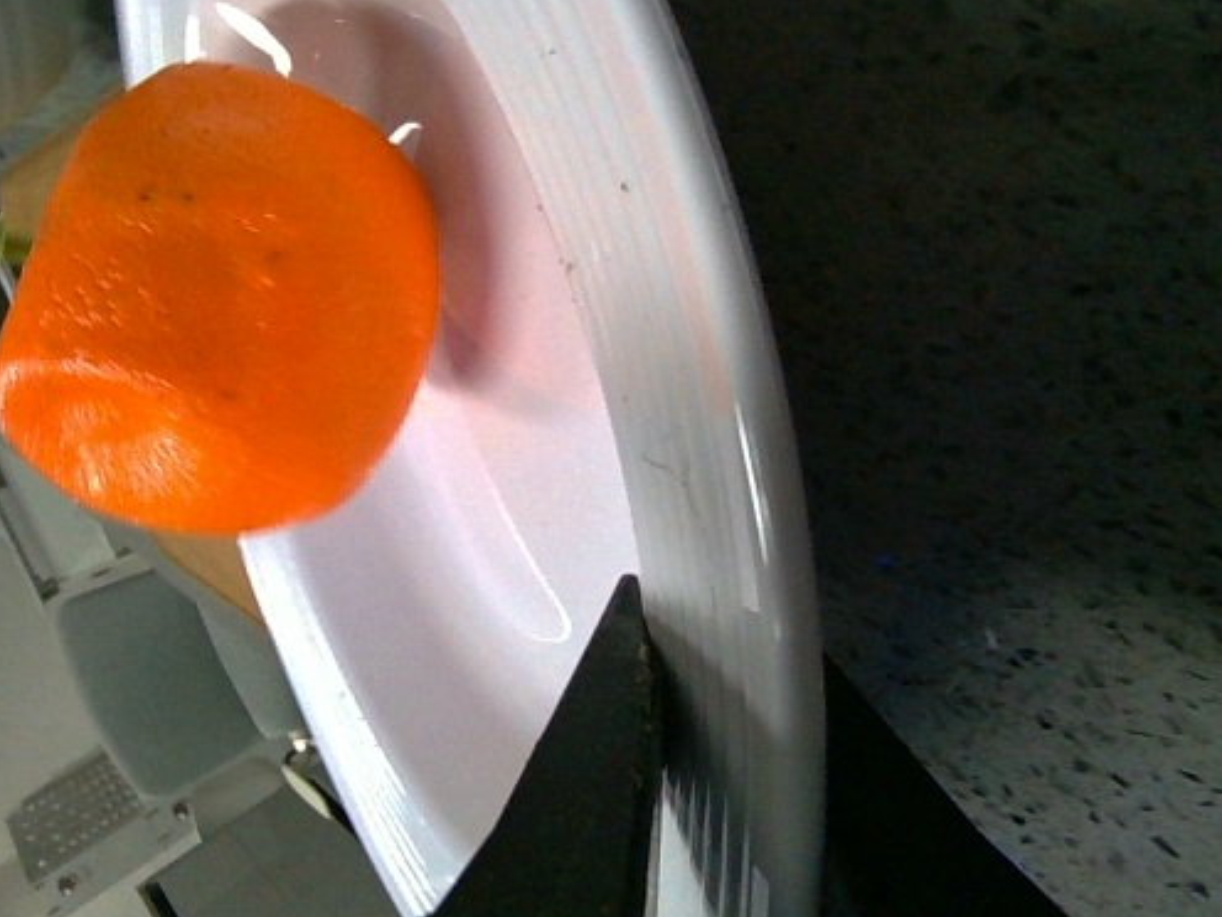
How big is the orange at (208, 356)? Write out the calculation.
True size ≈ 6.4 cm
Edges: (143, 524), (312, 92)
Apparent size = √((312 − 143)² + (524 − 92)²) = 464 px
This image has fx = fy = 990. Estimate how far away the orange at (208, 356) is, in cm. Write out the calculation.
Distance from the camera = focal length × true size ÷ apparent size = 990 × 6.4 ÷ 464 = 13.7 cm
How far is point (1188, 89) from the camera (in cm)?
7.7
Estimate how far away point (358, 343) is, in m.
0.136
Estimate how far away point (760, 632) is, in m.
0.069
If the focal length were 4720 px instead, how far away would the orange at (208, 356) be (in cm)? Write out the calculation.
Distance from the camera = focal length × true size ÷ apparent size = 4720 × 6.4 ÷ 464 = 65.1 cm
